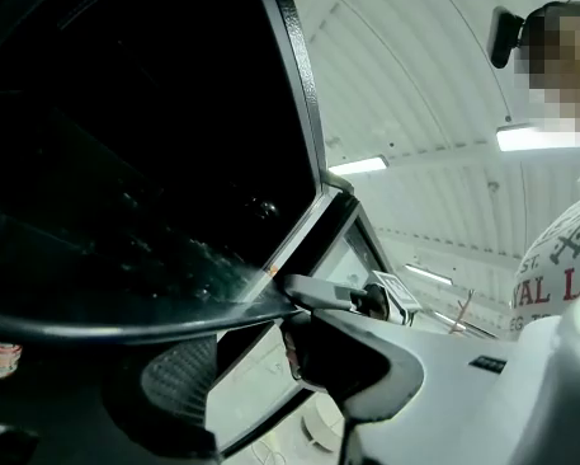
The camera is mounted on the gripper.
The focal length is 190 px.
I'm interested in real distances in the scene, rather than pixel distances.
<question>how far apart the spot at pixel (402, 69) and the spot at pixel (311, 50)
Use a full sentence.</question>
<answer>The direct distance between the spot at pixel (402, 69) and the spot at pixel (311, 50) works out to 1.01m.</answer>
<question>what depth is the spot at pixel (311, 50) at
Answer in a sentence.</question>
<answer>The distance from the camera to the spot at pixel (311, 50) comes out to 1.64m.</answer>
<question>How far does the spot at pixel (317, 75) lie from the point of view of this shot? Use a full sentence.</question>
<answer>The distance from the camera to the spot at pixel (317, 75) is 1.94m.</answer>
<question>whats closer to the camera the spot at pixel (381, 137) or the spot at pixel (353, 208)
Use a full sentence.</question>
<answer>Looking at the spot at pixel (381, 137) and the spot at pixel (353, 208), what sits nearer the lens is the spot at pixel (353, 208).</answer>
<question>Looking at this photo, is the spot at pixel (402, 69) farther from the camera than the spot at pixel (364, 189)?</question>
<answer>no</answer>
